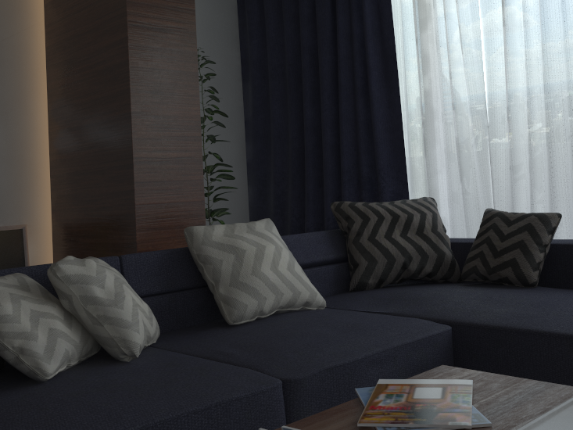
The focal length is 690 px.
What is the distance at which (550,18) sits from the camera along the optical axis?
12.1ft

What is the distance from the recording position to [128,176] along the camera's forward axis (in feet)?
12.5

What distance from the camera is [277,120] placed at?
17.4 ft

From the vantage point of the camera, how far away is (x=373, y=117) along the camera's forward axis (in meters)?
4.57

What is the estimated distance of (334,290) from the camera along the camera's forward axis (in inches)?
132

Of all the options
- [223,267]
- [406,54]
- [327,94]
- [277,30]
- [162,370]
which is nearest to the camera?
[162,370]

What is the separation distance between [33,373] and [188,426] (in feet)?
1.69

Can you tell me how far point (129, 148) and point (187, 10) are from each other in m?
0.90

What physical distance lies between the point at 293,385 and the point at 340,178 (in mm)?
3045

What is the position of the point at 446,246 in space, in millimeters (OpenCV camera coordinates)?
(797, 157, 3428)

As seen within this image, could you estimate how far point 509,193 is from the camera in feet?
13.1

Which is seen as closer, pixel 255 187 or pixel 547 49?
pixel 547 49

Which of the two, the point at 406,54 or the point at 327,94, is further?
the point at 327,94

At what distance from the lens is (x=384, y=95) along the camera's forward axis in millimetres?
4553

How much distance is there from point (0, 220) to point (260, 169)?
1.94 metres

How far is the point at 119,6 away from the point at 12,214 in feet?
5.17

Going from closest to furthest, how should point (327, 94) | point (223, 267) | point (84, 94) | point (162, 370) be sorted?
1. point (162, 370)
2. point (223, 267)
3. point (84, 94)
4. point (327, 94)

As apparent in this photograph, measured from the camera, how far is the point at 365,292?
326 cm

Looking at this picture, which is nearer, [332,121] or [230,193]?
[332,121]

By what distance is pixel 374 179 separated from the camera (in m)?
4.71

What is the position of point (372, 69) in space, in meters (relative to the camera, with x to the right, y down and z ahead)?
(0.58, -0.98, 4.56)

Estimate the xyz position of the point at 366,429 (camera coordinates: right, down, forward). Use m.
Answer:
(0.16, 0.42, 1.39)

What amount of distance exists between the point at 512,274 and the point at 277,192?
2572 millimetres
